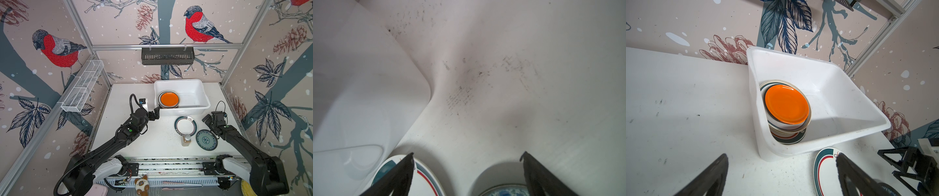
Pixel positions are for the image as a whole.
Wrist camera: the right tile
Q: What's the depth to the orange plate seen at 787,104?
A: 36.7 cm
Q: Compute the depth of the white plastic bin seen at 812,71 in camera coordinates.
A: 49.0 cm
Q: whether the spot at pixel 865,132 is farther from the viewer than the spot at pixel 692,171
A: yes
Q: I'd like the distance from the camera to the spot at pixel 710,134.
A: 28.2 cm
